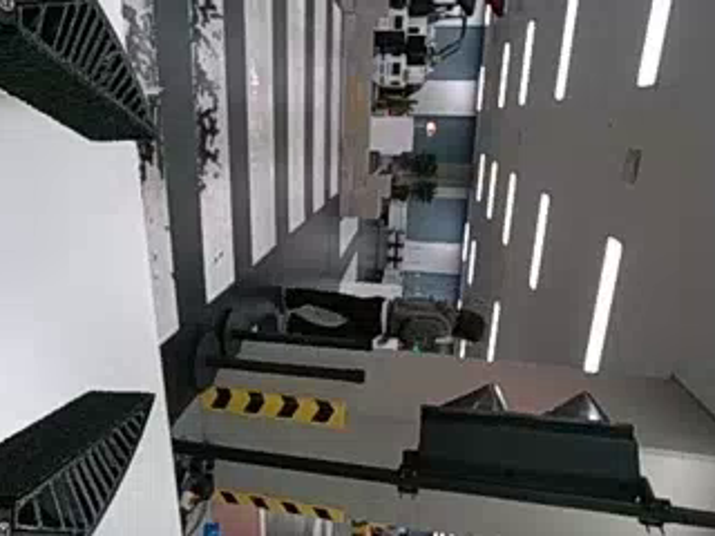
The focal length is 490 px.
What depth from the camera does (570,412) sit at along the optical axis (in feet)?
6.075

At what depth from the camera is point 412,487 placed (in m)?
1.681

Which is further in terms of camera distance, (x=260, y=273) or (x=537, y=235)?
(x=537, y=235)

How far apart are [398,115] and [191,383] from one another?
7.481 m

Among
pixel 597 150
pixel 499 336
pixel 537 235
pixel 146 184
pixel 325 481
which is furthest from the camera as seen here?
pixel 499 336

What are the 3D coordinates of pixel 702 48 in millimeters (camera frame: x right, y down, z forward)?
(2074, -1330, 3019)

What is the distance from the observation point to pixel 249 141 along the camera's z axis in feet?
10.169

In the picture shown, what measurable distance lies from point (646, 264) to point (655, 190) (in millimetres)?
516

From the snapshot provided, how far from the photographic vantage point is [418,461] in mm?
1741

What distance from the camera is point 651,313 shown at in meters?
3.379

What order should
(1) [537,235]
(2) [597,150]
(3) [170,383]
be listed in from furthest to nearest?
(1) [537,235], (2) [597,150], (3) [170,383]

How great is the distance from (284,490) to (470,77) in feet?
39.305

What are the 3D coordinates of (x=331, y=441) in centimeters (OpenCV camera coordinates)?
(-14.3, 93.8, 261.9)

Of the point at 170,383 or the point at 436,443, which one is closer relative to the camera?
the point at 436,443

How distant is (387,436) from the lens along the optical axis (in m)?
2.570

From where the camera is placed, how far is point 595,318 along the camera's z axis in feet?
14.081

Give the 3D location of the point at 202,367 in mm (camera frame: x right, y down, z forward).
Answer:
(-831, 531, 2541)

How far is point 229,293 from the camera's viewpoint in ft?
9.653

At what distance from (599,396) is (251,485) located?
6.694ft

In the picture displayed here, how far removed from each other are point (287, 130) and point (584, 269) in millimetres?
3095

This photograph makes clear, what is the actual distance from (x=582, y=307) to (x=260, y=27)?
3.755 meters

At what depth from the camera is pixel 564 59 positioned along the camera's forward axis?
19.109ft
